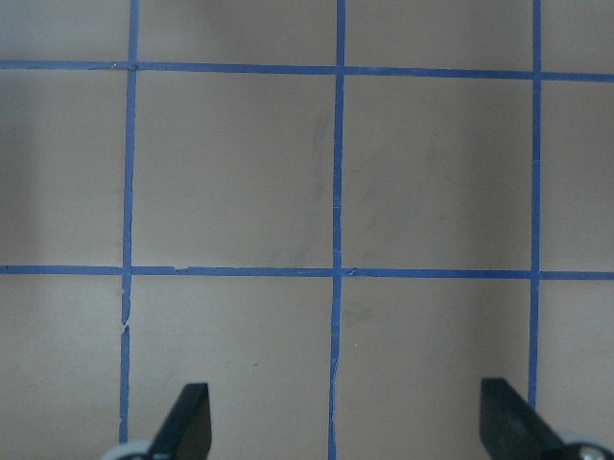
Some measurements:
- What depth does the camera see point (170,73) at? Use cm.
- 51.7 cm
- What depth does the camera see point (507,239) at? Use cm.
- 53.0 cm
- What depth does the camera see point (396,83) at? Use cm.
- 52.5 cm
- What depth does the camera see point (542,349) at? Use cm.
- 53.1 cm
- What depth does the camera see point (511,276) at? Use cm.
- 53.0 cm
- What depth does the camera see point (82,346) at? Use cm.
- 51.3 cm
